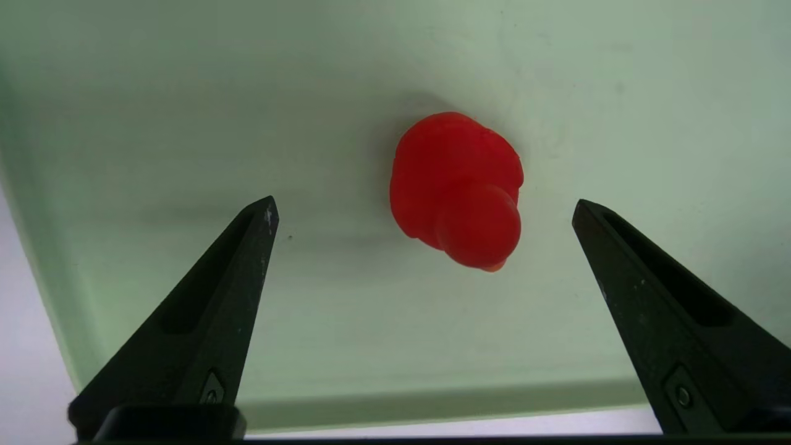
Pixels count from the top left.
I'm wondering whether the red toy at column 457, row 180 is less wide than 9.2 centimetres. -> yes
